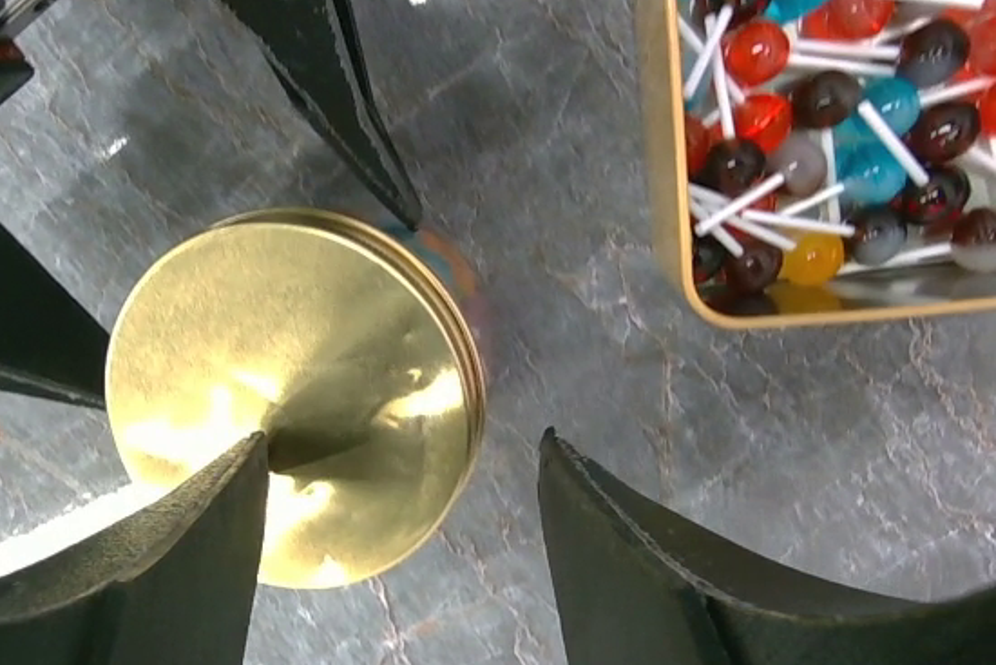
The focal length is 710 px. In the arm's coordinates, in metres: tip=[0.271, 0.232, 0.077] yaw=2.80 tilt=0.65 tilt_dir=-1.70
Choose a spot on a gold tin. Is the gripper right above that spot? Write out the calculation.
Gold tin: pixel (294, 325)
Going straight down, the gripper lands at: (404, 457)
Offset right in the image ≈ -0.022 m
Offset up in the image ≈ 0.028 m
Image right, in the arm's axes = (cos(yaw), sin(yaw)) = (cos(2.80), sin(2.80)) = (-0.942, 0.335)
Image up, in the arm's axes = (-sin(yaw), cos(yaw)) = (-0.335, -0.942)
Move = offset right · image right + offset up · image up = -0.022 · (-0.942, 0.335) + 0.028 · (-0.335, -0.942) = (0.011, -0.034) m
New position = tip + move = (0.271, 0.232) + (0.011, -0.034) = (0.282, 0.198) m
Distance to move = √(0.011² + (-0.034)²) = 0.036 m
Lined up (within 0.02 m)? 0.036 ≥ 0.02, so no
